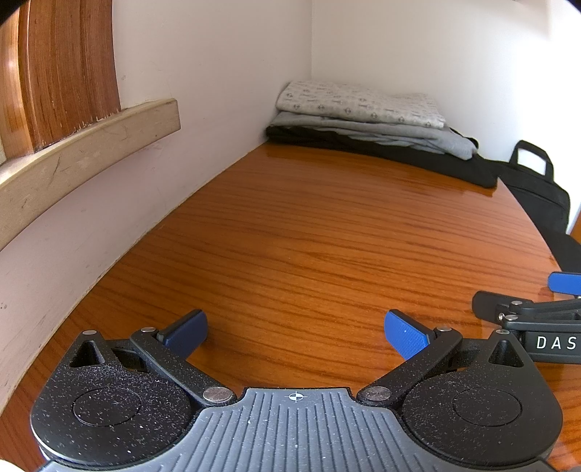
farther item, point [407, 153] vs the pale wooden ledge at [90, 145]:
point [407, 153]
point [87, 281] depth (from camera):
6.4 inches
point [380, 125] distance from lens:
13.4 inches
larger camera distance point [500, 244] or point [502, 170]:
point [502, 170]
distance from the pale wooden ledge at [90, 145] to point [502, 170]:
28.8 inches
